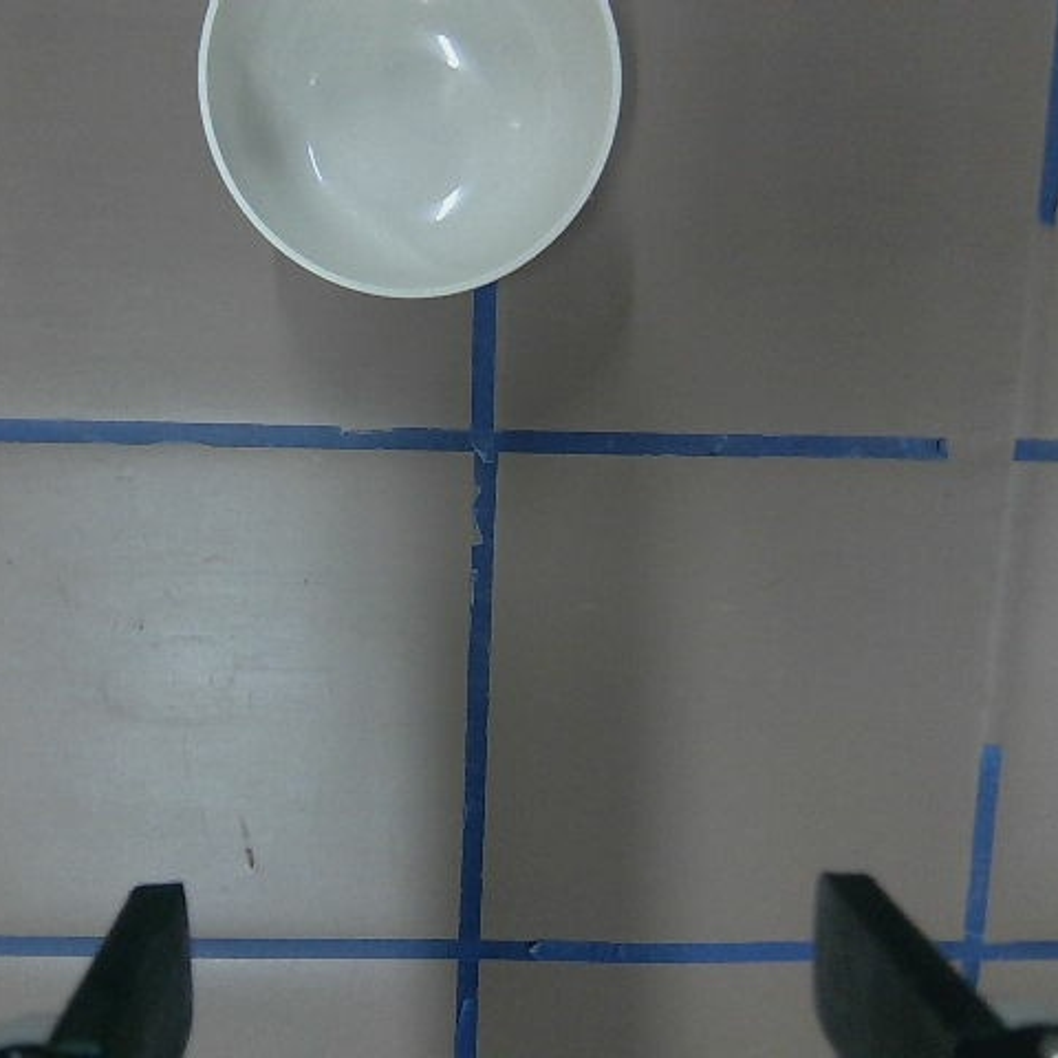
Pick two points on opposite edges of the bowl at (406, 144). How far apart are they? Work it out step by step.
Actual size: about 14.3 cm
Edge pixels: (210, 148), (609, 148)
Size in pixels = 609 - 210 = 399 px
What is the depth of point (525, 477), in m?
0.453
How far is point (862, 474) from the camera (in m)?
0.456
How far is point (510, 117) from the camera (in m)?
0.425
